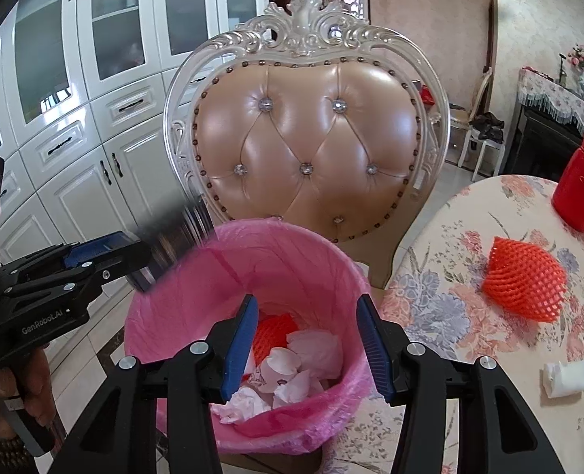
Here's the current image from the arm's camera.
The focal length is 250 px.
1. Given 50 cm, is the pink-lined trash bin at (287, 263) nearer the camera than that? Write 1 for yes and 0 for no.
1
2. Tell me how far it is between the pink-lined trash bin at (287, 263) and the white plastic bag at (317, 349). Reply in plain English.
The actual distance between the pink-lined trash bin at (287, 263) and the white plastic bag at (317, 349) is close to 11.9 cm.
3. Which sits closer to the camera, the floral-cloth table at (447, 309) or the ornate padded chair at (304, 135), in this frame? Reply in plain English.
Between the floral-cloth table at (447, 309) and the ornate padded chair at (304, 135), the lens is nearest to the floral-cloth table.
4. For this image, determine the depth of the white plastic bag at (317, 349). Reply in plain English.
Seen from the camera, the white plastic bag at (317, 349) lies at a depth of 29.9 cm.
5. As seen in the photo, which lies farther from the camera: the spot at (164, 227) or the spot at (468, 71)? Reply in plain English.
For the spot at (164, 227) versus the spot at (468, 71), the deeper object is the spot at (468, 71).
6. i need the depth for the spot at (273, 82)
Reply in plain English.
The camera sees the spot at (273, 82) at a depth of 36.5 cm.
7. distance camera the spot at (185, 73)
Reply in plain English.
Relative to the camera, the spot at (185, 73) sits at a depth of 35.6 cm.
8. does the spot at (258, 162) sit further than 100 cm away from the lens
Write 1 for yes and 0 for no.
0
